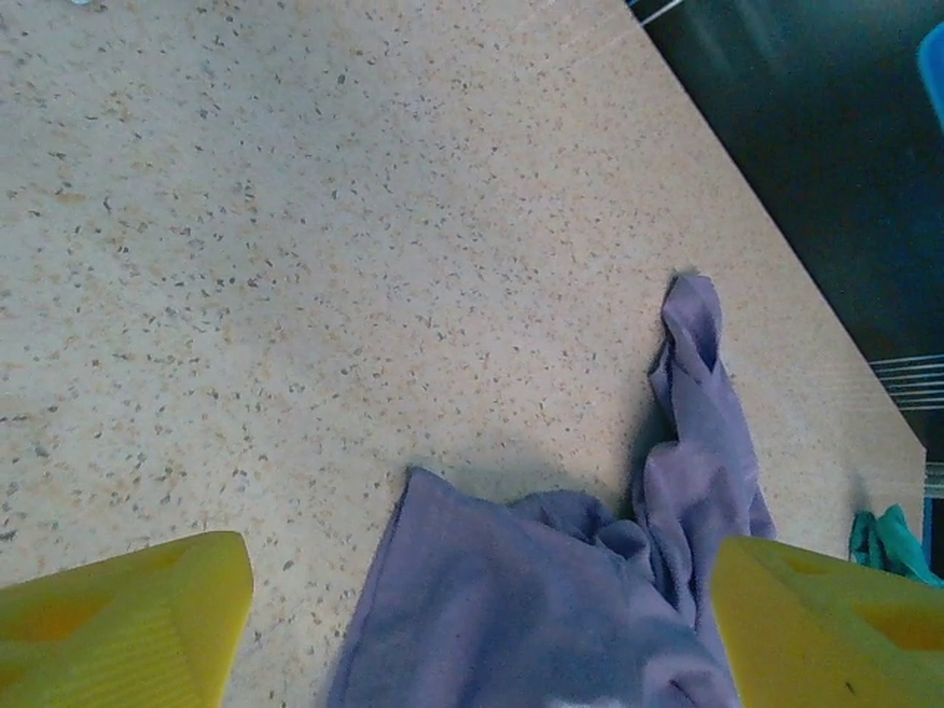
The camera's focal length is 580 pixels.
How far past the fingertips, in the pointing direction, is the fabric near 546,601, in millimeters? A rough figure will do. Say it as you would aloud.
Answer: one hundred twenty-two millimetres
Given the wrist camera frame, should the end effector be moved up or down to point directly at the fabric near 546,601?
Answer: down
How far must the arm move sideways so the gripper is aligned with the fabric near 546,601, in millimeters? A rough figure will do. Say it as you would aloud.
Answer: thirty-two millimetres to the right
